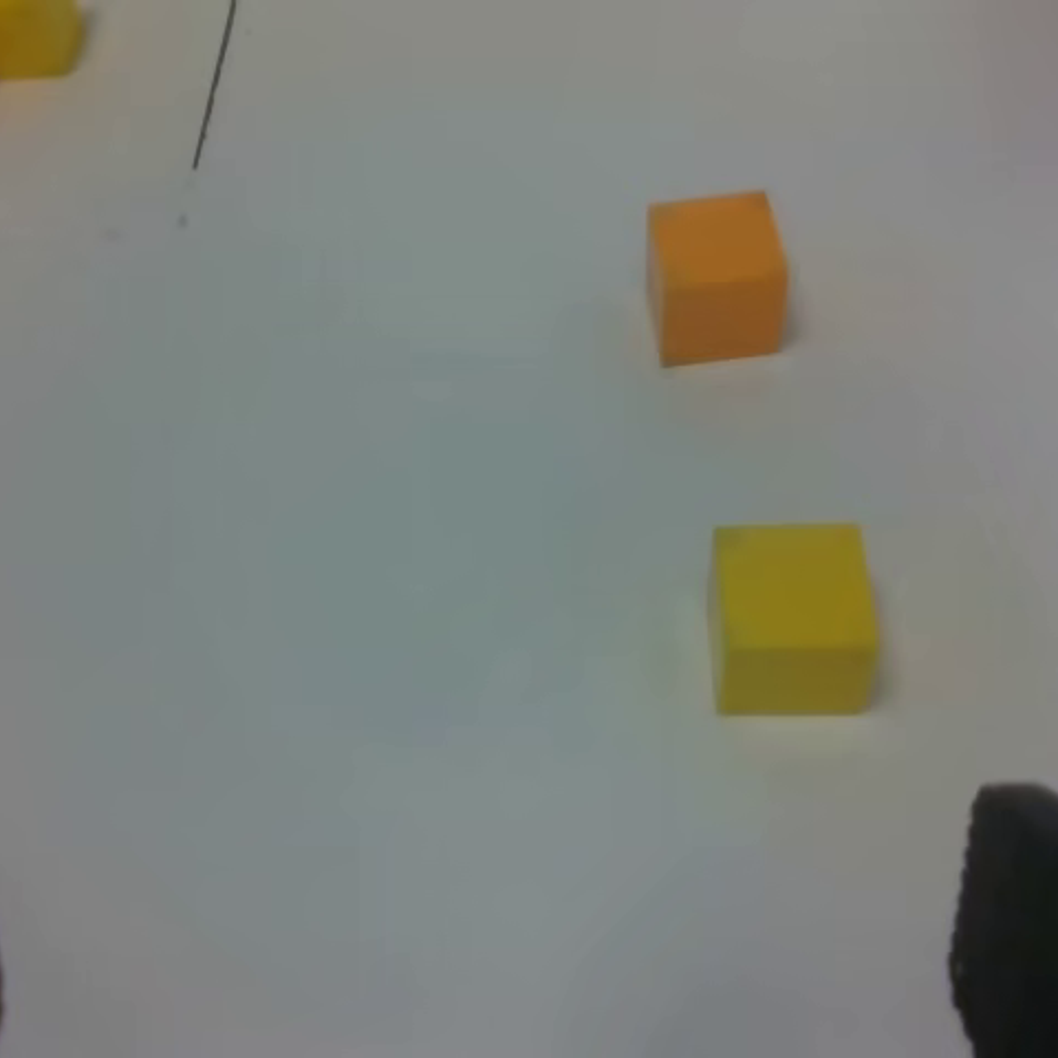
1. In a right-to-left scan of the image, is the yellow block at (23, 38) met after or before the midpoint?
After.
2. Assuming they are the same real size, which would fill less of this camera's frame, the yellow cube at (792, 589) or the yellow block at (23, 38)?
The yellow block.
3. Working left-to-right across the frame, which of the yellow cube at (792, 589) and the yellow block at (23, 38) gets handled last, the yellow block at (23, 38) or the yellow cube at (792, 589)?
The yellow cube.
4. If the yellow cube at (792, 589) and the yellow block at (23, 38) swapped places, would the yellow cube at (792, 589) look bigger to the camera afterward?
No.
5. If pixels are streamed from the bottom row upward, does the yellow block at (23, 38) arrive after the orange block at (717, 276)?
Yes.
